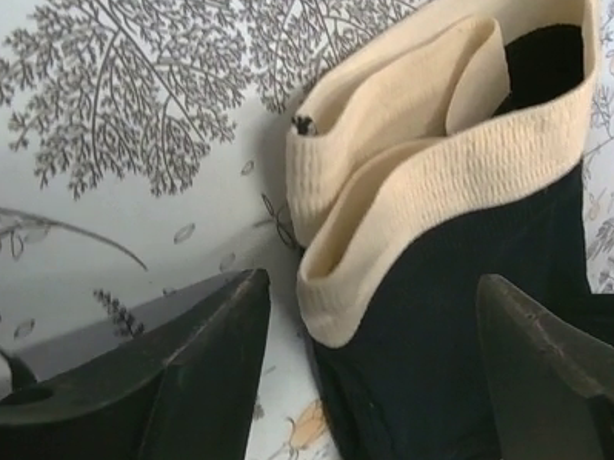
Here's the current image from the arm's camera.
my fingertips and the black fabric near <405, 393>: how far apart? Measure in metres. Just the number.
0.082

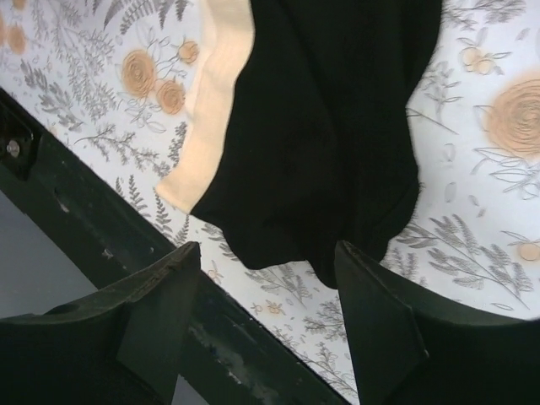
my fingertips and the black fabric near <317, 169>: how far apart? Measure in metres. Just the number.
0.079

